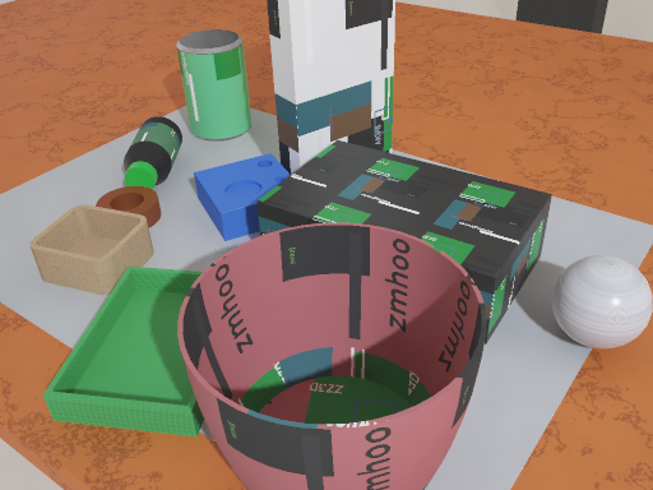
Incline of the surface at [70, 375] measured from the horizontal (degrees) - 89 deg
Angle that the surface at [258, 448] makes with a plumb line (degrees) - 5 deg
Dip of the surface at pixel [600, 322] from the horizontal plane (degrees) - 77 deg
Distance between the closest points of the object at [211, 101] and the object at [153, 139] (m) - 0.04 metres
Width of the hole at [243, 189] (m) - 0.03 metres
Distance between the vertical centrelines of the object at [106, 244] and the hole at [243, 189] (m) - 0.14 metres
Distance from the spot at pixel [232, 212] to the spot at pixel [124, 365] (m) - 0.18 metres
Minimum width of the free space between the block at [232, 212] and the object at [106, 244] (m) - 0.06 metres
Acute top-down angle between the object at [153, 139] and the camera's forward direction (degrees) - 2 deg
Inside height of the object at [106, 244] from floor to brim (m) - 0.03 metres
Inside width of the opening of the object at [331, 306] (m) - 0.16 metres
